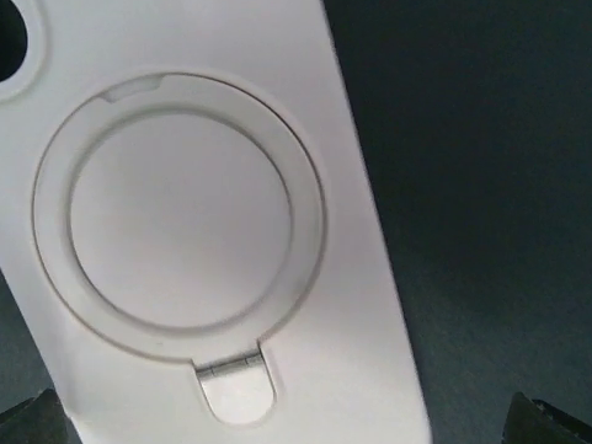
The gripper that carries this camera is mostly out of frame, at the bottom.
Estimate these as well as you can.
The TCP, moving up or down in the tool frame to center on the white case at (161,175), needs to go 45 millimetres up.
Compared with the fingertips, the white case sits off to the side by 24 millimetres to the left.
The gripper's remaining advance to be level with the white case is 20 millimetres.
